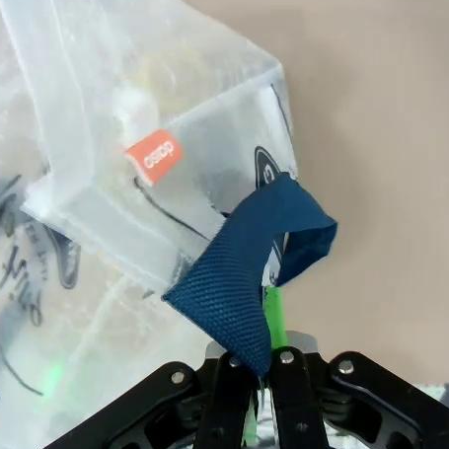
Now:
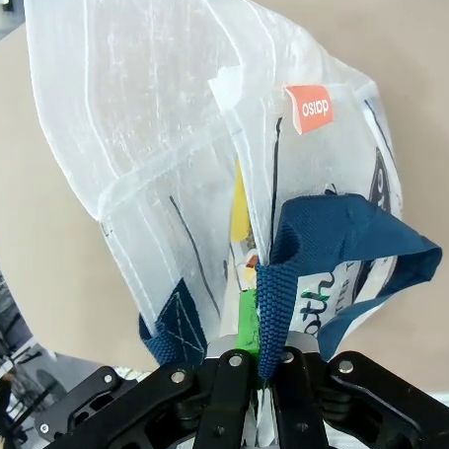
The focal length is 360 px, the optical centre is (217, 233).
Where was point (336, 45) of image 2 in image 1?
[261, 17]
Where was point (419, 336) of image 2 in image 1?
[299, 316]
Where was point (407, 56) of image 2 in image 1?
[329, 40]
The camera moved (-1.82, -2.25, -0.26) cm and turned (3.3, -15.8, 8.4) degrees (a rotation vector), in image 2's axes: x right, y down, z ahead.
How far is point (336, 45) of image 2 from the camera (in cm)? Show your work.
Same point in image 1: (261, 17)
Lens distortion: too large to triangulate
Estimated depth ≈ 30.4 cm
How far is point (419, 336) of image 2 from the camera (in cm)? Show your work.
Same point in image 1: (299, 316)
Lens distortion: too large to triangulate
Estimated depth ≈ 36.6 cm
